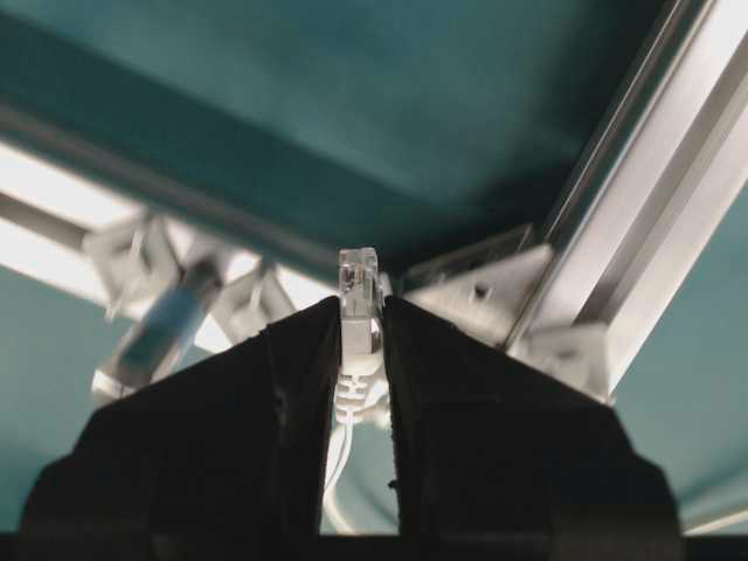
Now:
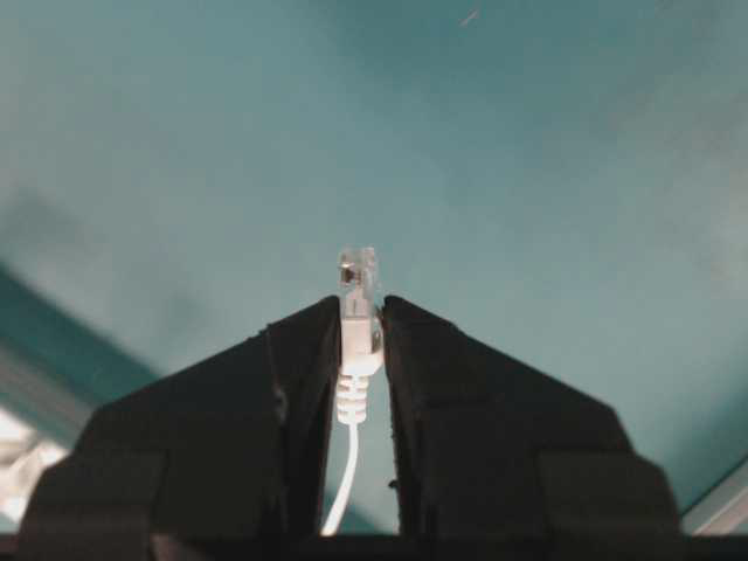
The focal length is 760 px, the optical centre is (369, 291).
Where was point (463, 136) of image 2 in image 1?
out of view
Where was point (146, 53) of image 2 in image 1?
out of view
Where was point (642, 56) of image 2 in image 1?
out of view
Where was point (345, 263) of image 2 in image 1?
moved
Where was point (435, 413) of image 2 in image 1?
on the gripper
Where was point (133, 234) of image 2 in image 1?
out of view
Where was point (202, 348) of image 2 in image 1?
out of view
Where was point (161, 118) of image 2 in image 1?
out of view
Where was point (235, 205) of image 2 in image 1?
out of view
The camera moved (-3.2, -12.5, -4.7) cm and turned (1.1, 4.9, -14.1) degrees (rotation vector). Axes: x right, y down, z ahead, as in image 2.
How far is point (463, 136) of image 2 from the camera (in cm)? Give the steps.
Match in image 1: out of view, so can't triangulate
Estimated depth ≈ 21.9 cm
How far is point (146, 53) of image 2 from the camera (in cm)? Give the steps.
Match in image 1: out of view, so can't triangulate
Estimated depth ≈ 21.6 cm
